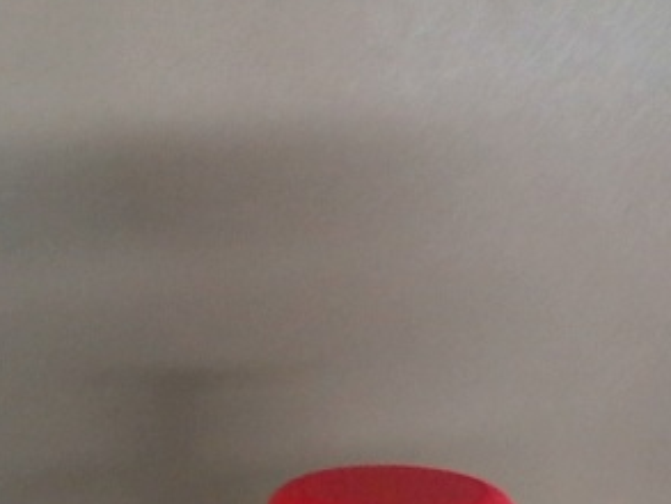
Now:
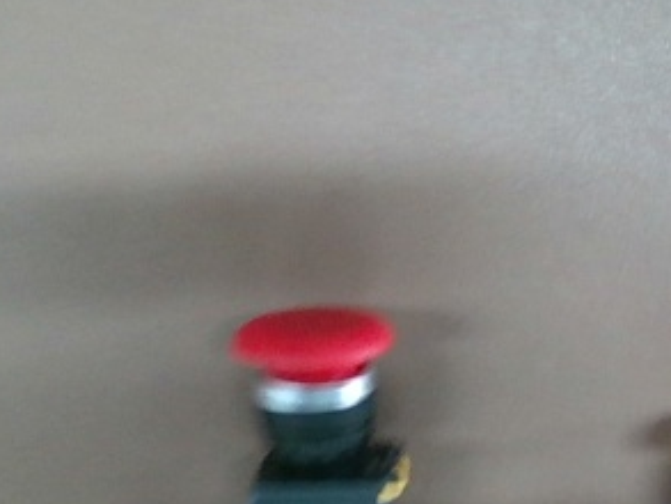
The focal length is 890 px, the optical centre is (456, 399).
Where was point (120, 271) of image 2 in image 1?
[424, 287]
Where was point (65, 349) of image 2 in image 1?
[372, 352]
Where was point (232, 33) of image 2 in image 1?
[536, 90]
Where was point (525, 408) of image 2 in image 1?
out of view
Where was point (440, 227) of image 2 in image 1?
out of view
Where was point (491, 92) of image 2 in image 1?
out of view
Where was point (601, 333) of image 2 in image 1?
out of view
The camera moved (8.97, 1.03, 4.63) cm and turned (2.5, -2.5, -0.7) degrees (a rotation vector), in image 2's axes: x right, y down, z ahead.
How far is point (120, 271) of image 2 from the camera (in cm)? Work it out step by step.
Same point in image 1: (424, 287)
Lens distortion: small
Without the rotation = (424, 287) rotated by (-2.5, 2.5, 0.7) degrees = (464, 326)
Shift in x = 464 - 120 = 344 px
Pixels from centre = 464 - 456 = 8 px
Depth = (focal length × move right - pixels from centre × move ahead) / shift = (890 × 8.97 - 8 × 4.63) / 344 = (7983.3 - 37.04) / 344 = 7946.26 / 344 = 23.1 cm
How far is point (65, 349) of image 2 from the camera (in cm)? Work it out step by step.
Same point in image 1: (372, 352)
Lens distortion: small
Without the rotation = (372, 352) rotated by (-2.5, 2.5, 0.7) degrees = (411, 390)
Shift in x = 411 - 65 = 346 px
Pixels from centre = 411 - 456 = -45 px
Depth = (focal length × move right - pixels from centre × move ahead) / shift = (890 × 8.97 - (-45) × 4.63) / 346 = (7983.3 - (-208.35)) / 346 = 8191.65 / 346 = 23.7 cm
